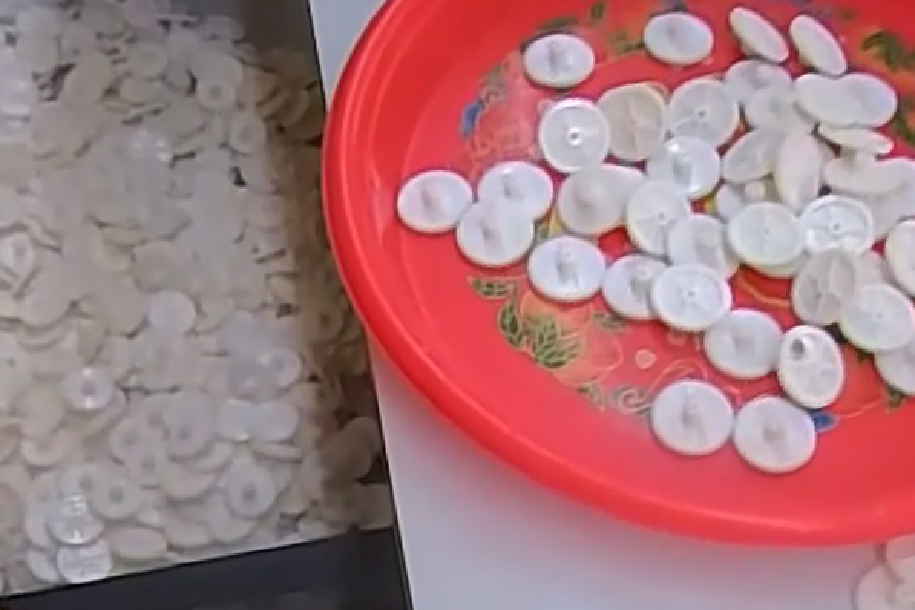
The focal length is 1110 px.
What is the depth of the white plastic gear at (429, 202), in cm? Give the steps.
Endpoints: (395, 202), (473, 202)
Actual size ≈ 2.3 cm
Size in the image = 473 − 395 = 78 px
Distance from the camera = focal length × actual size ÷ size in the image = 1110 × 2.3 ÷ 78 = 32.7 cm
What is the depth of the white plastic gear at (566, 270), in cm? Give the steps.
Endpoints: (526, 270), (606, 270)
Actual size ≈ 2.3 cm
Size in the image = 606 − 526 = 80 px
Distance from the camera = focal length × actual size ÷ size in the image = 1110 × 2.3 ÷ 80 = 31.9 cm
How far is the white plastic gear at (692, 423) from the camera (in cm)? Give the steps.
Endpoints: (650, 418), (734, 418)
Actual size ≈ 2.3 cm
Size in the image = 734 − 650 = 84 px
Distance from the camera = focal length × actual size ÷ size in the image = 1110 × 2.3 ÷ 84 = 30.4 cm
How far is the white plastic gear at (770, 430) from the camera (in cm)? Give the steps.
Endpoints: (732, 435), (817, 435)
Actual size ≈ 2.3 cm
Size in the image = 817 − 732 = 85 px
Distance from the camera = focal length × actual size ÷ size in the image = 1110 × 2.3 ÷ 85 = 30.0 cm
